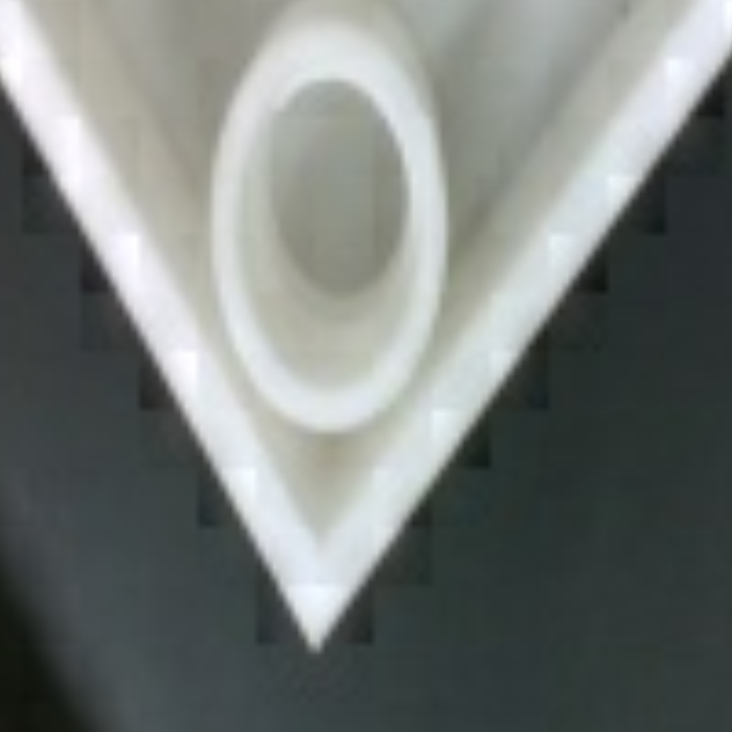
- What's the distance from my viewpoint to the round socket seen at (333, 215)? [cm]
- It's 18.7 cm away.
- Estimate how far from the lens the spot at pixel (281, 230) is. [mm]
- Close to 187 mm.
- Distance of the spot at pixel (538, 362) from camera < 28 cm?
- yes
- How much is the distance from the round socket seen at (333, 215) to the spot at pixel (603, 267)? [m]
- Roughly 0.045 m.
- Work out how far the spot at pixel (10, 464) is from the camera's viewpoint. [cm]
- Roughly 19.5 cm from the viewpoint.
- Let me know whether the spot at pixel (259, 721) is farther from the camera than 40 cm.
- no
